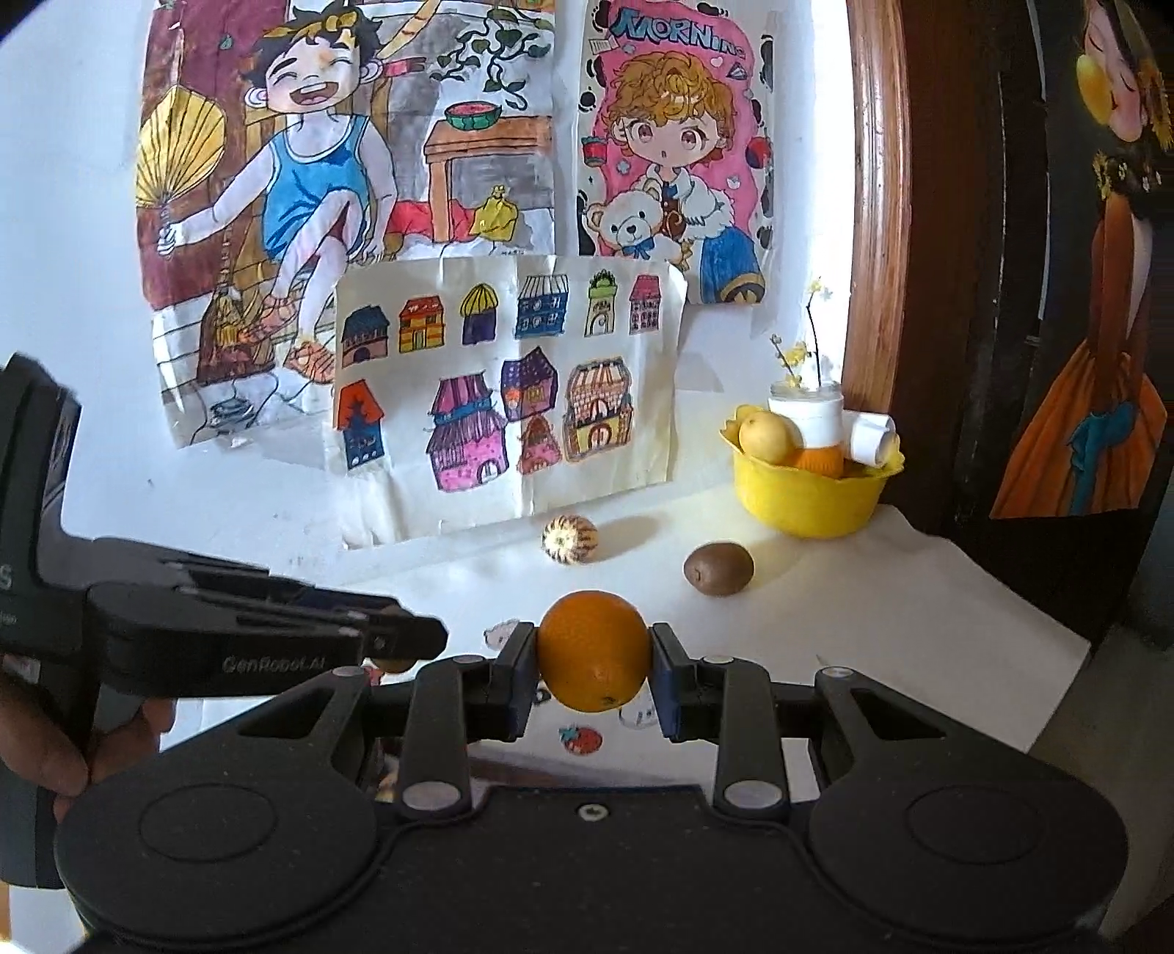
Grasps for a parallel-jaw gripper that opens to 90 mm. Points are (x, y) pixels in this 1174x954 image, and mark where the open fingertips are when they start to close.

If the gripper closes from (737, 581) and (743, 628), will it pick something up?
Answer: No

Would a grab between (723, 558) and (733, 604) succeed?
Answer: Yes

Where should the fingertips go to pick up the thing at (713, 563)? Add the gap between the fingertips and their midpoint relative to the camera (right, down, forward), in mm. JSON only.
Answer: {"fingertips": [[673, 578], [761, 575]], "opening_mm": 85, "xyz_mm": [116, 65, 498]}

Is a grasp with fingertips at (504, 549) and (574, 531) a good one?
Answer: No

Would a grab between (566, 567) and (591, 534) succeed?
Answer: Yes

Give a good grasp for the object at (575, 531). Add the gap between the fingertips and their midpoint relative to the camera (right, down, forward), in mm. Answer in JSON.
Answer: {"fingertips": [[542, 564], [612, 544]], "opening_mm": 76, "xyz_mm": [-15, 46, 534]}

